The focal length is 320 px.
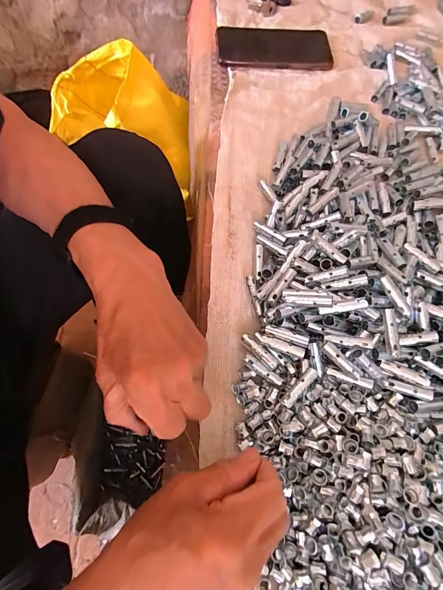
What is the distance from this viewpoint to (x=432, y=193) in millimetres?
375

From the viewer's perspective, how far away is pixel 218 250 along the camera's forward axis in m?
0.334

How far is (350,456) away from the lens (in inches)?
9.93

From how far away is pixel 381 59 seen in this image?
0.453m

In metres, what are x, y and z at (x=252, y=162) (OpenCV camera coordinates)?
(0.035, -0.153, 0.368)

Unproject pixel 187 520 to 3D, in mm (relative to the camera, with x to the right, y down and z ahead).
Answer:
(-20, 132, 186)

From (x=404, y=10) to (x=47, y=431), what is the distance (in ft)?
3.013

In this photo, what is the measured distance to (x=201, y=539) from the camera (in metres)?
0.177

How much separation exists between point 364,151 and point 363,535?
15.81 inches

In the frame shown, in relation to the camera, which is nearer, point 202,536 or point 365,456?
point 202,536

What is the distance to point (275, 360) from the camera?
0.956 ft

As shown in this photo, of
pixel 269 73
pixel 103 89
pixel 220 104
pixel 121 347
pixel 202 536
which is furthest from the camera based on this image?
pixel 103 89

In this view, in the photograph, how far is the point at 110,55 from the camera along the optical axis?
21.04 inches

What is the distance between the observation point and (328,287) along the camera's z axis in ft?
0.993

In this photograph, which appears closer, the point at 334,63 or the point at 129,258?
the point at 129,258

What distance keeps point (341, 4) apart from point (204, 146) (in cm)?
38.1

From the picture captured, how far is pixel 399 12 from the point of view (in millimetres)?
514

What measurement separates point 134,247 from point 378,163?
321mm

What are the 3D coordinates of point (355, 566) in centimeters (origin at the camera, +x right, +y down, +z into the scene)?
(9.6, 19.3, 22.6)

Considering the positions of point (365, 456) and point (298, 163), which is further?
point (298, 163)

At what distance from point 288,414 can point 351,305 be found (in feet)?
0.363

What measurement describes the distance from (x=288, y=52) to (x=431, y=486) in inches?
22.03

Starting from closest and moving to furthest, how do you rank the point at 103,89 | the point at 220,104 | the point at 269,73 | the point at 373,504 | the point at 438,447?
the point at 373,504 < the point at 438,447 < the point at 220,104 < the point at 269,73 < the point at 103,89
